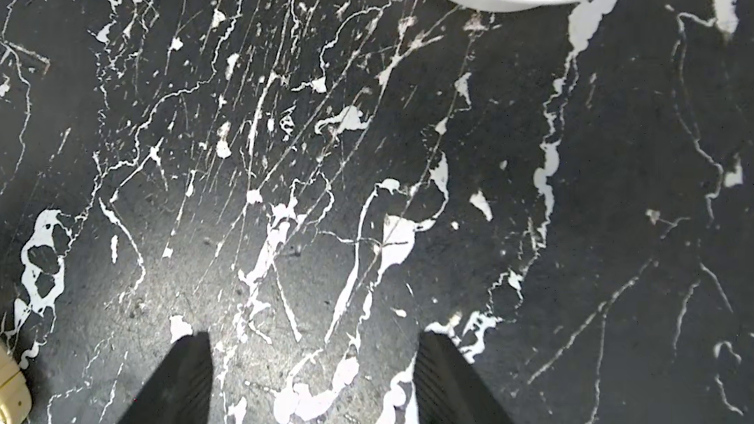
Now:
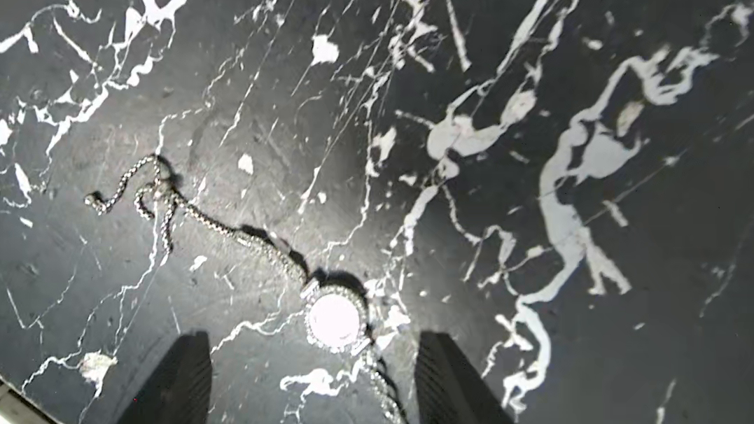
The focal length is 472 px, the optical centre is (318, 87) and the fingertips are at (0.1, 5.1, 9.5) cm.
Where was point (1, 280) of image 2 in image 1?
out of view
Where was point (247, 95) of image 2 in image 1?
[119, 373]
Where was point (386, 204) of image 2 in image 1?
out of view
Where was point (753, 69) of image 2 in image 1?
[532, 328]
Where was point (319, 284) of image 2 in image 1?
out of view
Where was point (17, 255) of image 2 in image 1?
out of view
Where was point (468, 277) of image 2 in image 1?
out of view
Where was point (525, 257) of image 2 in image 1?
out of view
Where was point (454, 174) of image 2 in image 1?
out of view
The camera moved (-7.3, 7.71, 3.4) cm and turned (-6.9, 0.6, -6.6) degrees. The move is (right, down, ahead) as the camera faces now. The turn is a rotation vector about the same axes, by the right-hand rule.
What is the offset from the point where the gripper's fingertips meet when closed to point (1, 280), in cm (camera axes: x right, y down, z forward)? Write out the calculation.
Same point in image 1: out of view, so can't triangulate
Estimated depth: about 20.2 cm
Right of the camera: about -13.6 cm
Down from the camera: about 7.7 cm
From the fingertips = (right, down, depth) - fingertips = (-13.6, 7.7, 20.2) - (0.1, 5.1, 9.5) = (-13.7, 2.6, 10.7) cm
Is that point where the fingertips would close? no
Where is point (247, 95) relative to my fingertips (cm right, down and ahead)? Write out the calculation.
Same point in image 1: (119, 373)
Lens distortion: small, but non-square pixels can throw off triangulation
Estimated depth: about 18.2 cm
Right of the camera = (x - centre x) * depth / focal length = (247 - 318) * 18.2 / 472 = -2.7 cm
Down from the camera = (y - centre y) * depth / focal length = (95 - 87) * 18.2 / 472 = 0.3 cm
From the fingertips = (right, down, depth) - fingertips = (-2.7, 0.3, 18.2) - (0.1, 5.1, 9.5) = (-2.8, -4.8, 8.7) cm
Is that point where the fingertips would close? no
